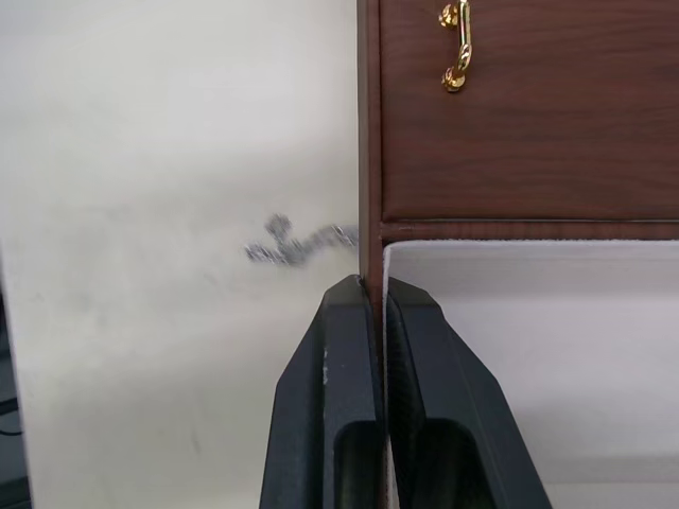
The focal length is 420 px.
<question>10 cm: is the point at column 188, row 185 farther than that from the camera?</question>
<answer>yep</answer>
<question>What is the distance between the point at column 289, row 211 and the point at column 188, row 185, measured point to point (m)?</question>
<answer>0.049 m</answer>
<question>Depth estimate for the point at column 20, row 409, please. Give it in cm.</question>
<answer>18.0 cm</answer>
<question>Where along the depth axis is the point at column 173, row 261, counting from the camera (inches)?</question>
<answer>7.5 in</answer>
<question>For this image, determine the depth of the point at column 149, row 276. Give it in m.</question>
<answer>0.190 m</answer>
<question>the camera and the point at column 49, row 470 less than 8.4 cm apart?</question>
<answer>nope</answer>
